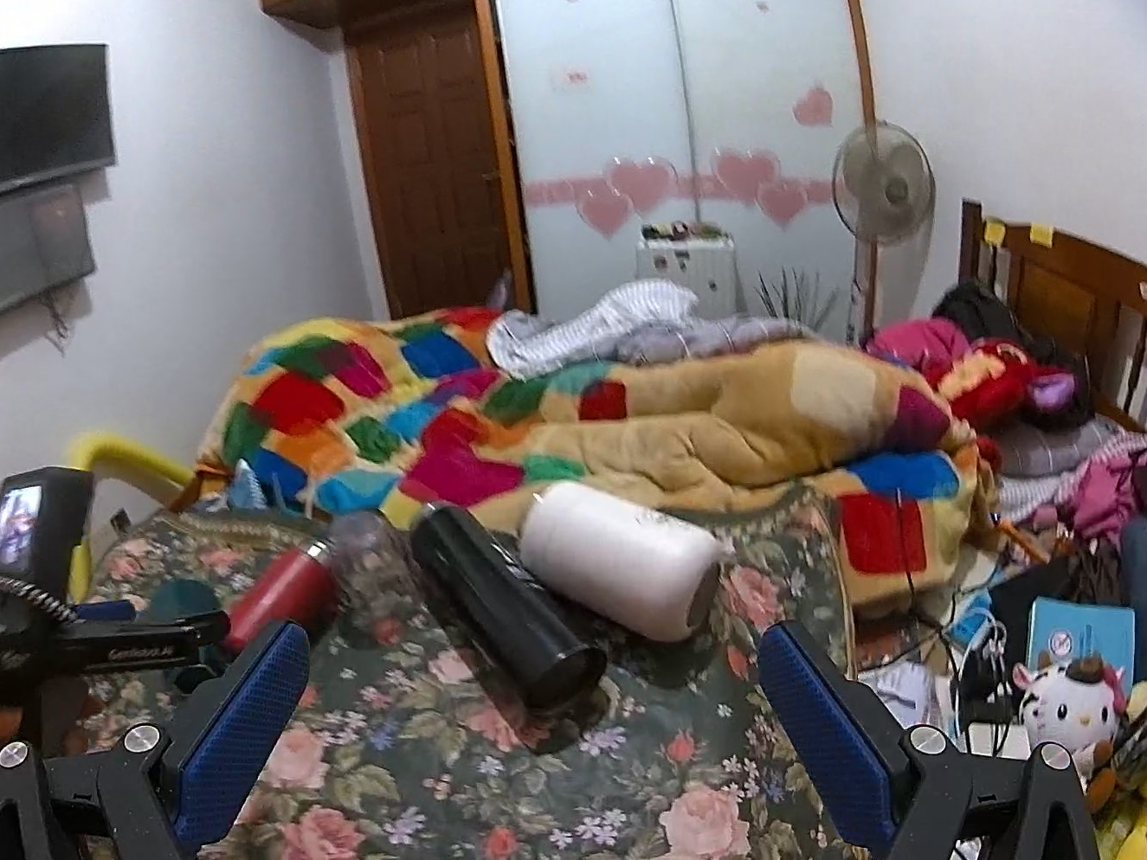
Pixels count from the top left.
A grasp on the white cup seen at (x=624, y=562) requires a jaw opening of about 8.0 cm.
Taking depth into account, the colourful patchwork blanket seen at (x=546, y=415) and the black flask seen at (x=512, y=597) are 55.5 cm apart.
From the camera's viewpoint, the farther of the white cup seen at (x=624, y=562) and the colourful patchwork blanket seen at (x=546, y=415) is the colourful patchwork blanket.
